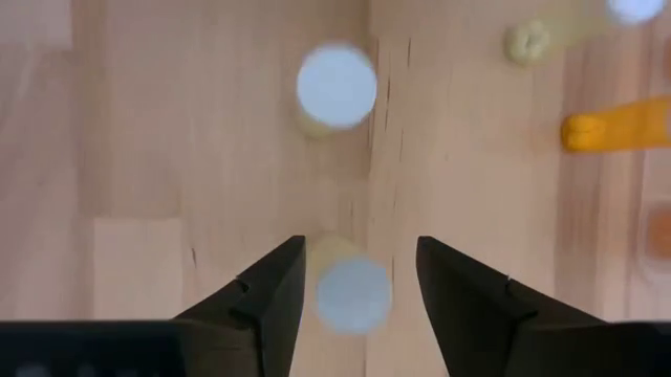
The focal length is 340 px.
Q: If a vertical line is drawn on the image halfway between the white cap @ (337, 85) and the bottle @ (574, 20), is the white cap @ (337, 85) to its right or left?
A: left
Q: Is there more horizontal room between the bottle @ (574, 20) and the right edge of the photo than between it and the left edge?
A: no
